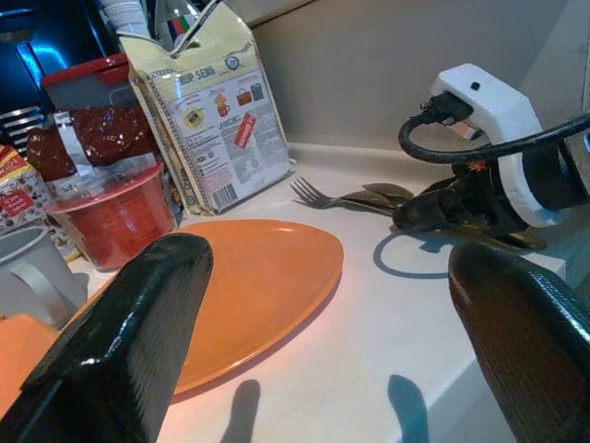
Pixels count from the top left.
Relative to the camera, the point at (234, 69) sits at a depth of 459 mm.
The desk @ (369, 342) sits 229 mm from the camera.
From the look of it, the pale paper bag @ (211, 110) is 453 mm from the camera.
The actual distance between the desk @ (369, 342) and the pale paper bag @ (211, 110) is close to 342 mm.
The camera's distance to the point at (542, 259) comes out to 252 mm.
